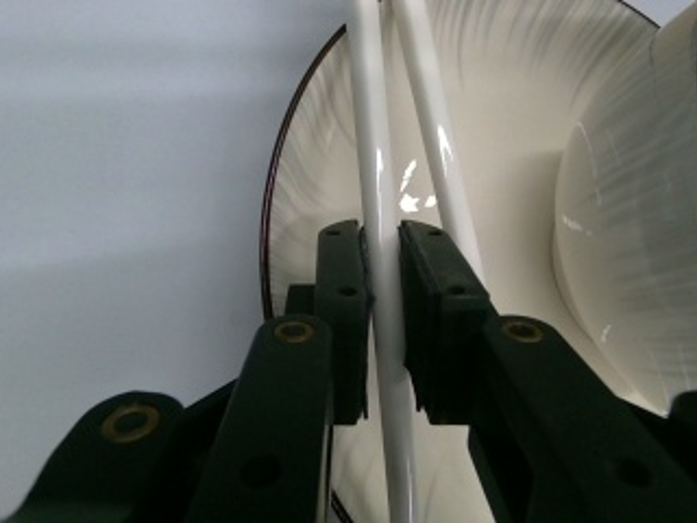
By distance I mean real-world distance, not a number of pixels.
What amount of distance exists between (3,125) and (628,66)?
0.145 m

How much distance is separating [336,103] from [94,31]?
0.072 metres

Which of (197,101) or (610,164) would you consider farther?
(197,101)

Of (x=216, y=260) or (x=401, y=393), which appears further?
(x=216, y=260)

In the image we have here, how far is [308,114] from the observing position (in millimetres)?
105

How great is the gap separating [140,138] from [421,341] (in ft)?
0.289

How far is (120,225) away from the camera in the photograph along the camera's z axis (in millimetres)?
113

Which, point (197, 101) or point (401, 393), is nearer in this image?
point (401, 393)

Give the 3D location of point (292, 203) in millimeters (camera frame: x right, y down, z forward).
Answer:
(-12, -12, 102)

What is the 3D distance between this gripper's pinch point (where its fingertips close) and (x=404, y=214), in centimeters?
2.2

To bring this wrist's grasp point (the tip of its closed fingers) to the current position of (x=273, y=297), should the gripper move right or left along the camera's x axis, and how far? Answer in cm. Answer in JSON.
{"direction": "left", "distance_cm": 2.3}

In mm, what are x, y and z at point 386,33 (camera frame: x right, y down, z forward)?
(9, -55, 113)

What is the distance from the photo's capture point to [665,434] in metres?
0.062

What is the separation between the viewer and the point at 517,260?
0.469ft

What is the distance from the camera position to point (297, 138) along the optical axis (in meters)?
0.102

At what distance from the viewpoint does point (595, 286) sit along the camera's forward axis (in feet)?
0.347

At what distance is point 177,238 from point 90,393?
4.0 centimetres

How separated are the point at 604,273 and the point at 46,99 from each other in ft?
0.446

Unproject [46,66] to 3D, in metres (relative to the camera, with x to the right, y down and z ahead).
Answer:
(-0.075, -0.048, 0.116)

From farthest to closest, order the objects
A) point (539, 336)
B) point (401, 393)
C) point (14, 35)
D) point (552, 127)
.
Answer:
point (552, 127) > point (14, 35) > point (401, 393) > point (539, 336)

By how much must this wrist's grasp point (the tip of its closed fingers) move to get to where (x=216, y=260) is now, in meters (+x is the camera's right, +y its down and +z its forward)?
(-0.043, -0.002, 0.008)

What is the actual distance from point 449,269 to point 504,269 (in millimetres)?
63

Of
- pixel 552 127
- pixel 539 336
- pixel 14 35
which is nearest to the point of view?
pixel 539 336

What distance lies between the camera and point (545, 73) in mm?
157

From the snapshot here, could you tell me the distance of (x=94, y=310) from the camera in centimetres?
10.7

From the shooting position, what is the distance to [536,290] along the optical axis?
0.142m

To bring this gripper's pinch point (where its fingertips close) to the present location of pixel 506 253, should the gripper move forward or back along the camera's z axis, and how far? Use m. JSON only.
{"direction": "forward", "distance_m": 0.031}
